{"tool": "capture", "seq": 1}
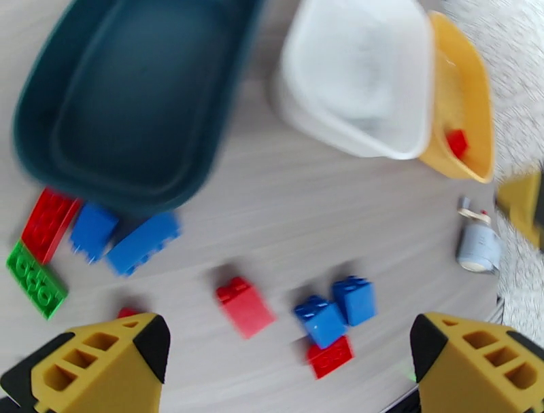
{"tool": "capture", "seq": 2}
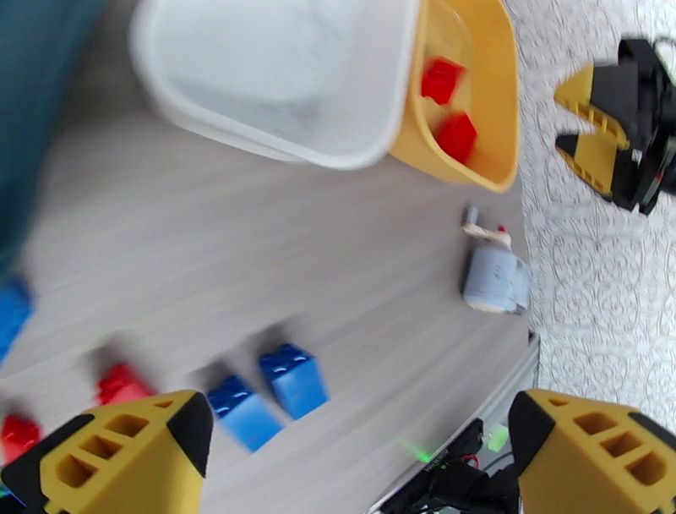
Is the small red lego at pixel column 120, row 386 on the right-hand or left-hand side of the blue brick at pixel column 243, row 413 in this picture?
left
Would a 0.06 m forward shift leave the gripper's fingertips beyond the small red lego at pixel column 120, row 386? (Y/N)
Y
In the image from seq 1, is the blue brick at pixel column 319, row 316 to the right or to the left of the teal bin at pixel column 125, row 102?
right
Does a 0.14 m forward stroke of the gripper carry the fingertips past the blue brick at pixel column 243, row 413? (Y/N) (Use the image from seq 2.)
Y
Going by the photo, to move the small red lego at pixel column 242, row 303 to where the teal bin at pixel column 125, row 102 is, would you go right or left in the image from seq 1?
left
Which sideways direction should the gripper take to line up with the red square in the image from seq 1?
right
